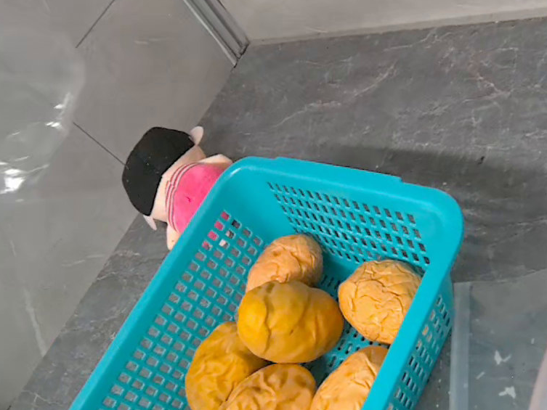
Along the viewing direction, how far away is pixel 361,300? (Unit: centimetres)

about 35.5 cm

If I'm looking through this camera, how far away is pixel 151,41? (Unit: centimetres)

about 84.3 cm

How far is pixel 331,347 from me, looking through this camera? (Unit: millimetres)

about 393 mm

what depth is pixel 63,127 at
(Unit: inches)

about 30.8 in

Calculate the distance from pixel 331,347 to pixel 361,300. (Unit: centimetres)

about 6.0 cm

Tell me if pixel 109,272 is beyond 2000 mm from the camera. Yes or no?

no

